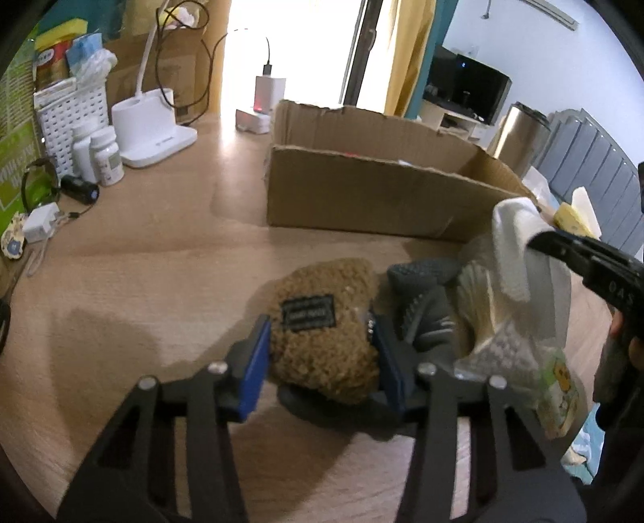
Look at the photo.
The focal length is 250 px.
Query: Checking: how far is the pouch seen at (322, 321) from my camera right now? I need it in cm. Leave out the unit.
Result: 10.4
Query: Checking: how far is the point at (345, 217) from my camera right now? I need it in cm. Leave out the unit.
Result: 17.7
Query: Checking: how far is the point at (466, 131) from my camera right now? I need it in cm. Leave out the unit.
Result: 126.6
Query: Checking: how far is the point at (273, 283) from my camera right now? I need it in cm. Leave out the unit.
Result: 15.0
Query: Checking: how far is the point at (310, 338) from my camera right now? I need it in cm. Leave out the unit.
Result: 10.1
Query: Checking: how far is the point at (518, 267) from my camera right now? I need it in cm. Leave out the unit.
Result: 11.4
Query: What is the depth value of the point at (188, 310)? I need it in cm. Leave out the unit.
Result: 12.6
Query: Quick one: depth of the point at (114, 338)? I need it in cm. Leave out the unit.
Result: 10.1
